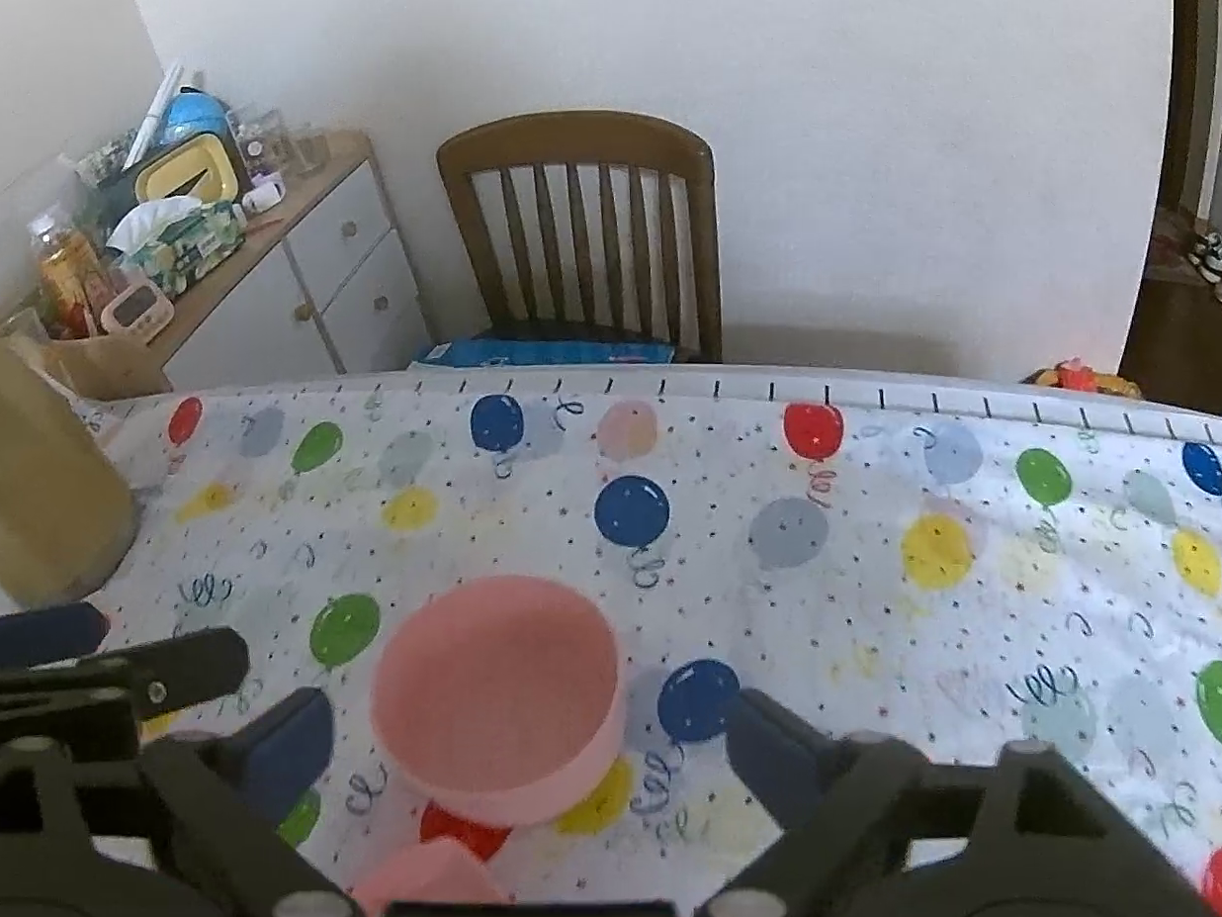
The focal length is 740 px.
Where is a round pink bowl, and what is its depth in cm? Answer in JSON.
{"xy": [496, 690], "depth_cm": 33.9}
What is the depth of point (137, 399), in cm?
67.7
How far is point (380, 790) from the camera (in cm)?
34.2
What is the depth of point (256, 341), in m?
0.851
